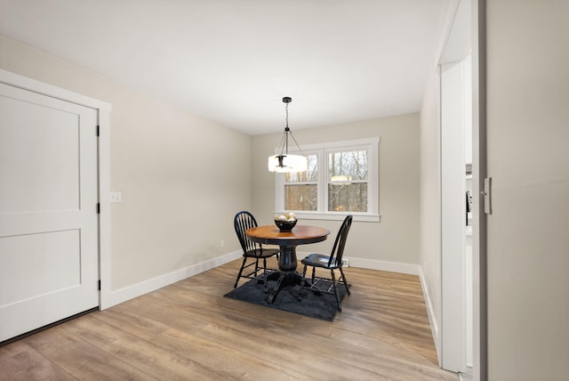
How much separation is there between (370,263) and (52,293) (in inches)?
152

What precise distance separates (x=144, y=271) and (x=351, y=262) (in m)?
3.00

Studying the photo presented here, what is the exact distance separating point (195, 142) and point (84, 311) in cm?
240

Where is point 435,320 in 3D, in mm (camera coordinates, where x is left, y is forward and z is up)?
(-1243, 2014, -1067)

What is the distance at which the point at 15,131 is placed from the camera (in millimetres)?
2008

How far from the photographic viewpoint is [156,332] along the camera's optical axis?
212cm

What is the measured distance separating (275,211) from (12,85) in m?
3.64

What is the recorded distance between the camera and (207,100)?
3.17 metres

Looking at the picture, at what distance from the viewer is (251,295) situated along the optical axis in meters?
2.83

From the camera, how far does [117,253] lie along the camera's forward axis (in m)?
2.69

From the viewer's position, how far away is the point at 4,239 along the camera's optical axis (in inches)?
76.9

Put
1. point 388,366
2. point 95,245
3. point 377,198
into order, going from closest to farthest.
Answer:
point 388,366 < point 95,245 < point 377,198

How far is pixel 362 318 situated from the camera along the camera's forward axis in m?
2.34

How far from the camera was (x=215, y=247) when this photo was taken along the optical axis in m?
4.05

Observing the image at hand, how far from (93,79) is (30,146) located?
889 millimetres

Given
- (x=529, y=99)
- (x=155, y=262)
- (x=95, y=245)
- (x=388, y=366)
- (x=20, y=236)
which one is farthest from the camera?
(x=155, y=262)

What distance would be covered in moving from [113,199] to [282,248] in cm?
195

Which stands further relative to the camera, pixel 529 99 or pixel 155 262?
pixel 155 262

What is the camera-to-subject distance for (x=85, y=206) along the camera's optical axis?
2.44 metres

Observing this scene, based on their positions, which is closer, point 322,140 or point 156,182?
point 156,182

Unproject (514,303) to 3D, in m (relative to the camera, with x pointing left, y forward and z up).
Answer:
(-0.62, 0.66, -0.31)

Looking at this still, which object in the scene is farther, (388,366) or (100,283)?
(100,283)

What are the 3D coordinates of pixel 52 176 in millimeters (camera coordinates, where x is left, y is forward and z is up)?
(2103, 2217, 125)
